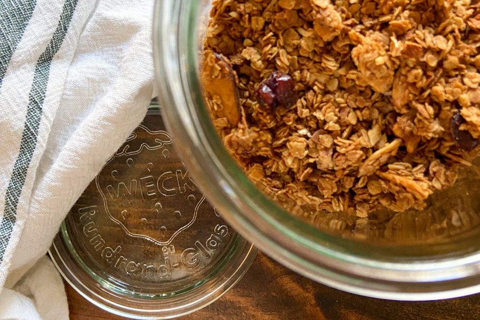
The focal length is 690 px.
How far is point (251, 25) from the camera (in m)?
0.265
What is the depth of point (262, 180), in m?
0.273
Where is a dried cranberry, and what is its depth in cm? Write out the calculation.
Position in the image: (277, 90)
Opposite edges: (257, 93), (294, 88)
Span in pixels = sqrt((294 - 257)^2 + (93 - 88)^2) = 37 px
Actual span ≈ 1.4 cm
Depth = focal length * actual span / span in pixels = 690 * 1.4 / 37 = 26.1 cm
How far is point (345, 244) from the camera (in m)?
0.278
